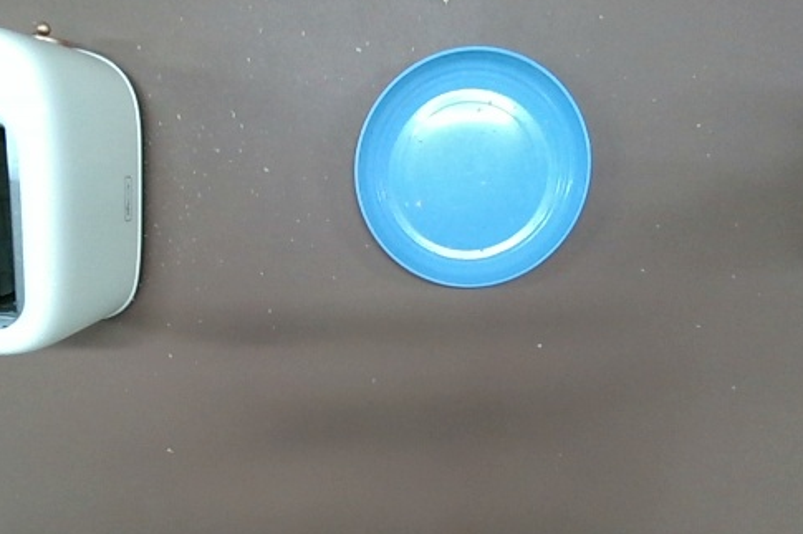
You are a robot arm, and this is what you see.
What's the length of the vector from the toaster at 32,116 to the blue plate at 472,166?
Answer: roughly 34.1 centimeters
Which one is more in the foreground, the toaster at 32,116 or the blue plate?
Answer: the toaster
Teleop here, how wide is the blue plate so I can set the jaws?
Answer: roughly 19.8 centimeters
